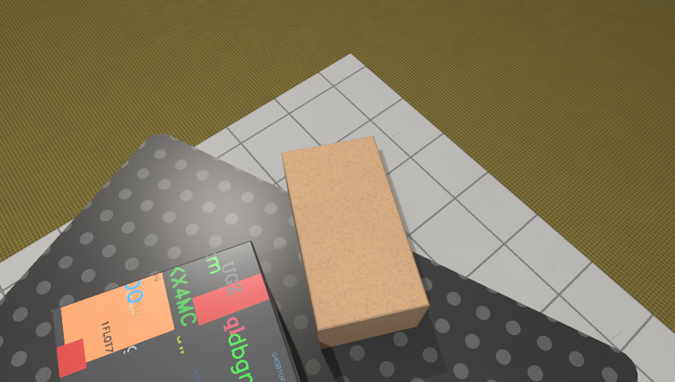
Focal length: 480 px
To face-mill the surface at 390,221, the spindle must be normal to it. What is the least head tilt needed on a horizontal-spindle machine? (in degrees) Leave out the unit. 90
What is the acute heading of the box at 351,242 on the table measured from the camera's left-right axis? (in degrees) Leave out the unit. 77
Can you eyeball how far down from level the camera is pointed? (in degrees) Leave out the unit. 60
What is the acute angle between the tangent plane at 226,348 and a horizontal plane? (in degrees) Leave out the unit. 0
